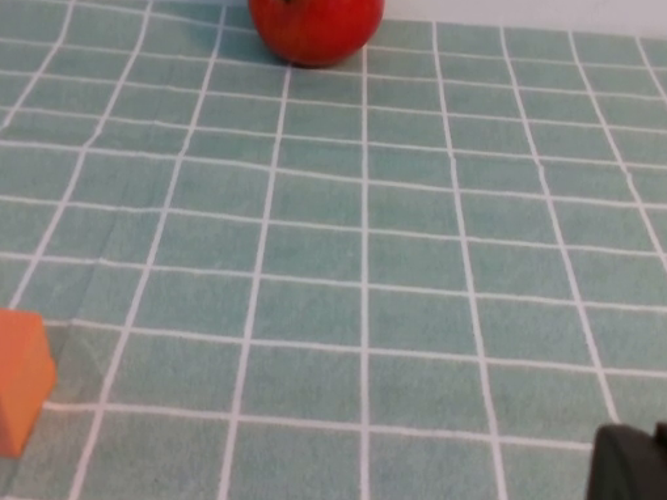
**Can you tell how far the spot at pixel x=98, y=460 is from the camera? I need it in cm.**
28.8 cm

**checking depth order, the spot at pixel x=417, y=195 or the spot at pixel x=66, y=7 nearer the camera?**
the spot at pixel x=417, y=195

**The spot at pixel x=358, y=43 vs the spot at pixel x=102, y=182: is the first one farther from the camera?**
yep

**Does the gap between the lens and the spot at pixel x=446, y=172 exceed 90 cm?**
nope

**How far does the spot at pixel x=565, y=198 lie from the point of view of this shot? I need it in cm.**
43.3 cm

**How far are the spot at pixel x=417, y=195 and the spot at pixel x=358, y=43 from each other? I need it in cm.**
12.3 cm

